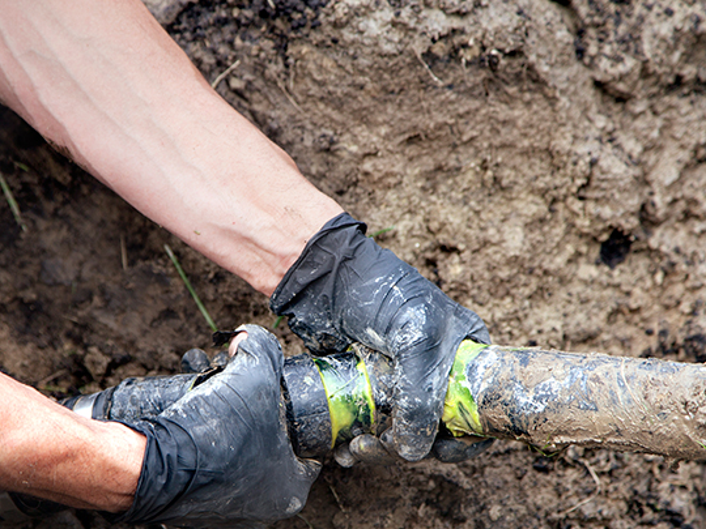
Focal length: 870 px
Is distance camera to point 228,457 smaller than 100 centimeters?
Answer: yes
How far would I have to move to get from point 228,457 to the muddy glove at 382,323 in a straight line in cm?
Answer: distance from point 228,457 to the muddy glove at 382,323 is roughly 13.4 centimeters
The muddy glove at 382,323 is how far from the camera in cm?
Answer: From the viewpoint of this photo, the muddy glove at 382,323 is 57.1 centimeters away.
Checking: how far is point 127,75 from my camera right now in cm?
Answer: From the look of it, point 127,75 is 58.7 centimeters from the camera.
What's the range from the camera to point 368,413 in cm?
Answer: The photo places point 368,413 at a depth of 58.6 centimeters.
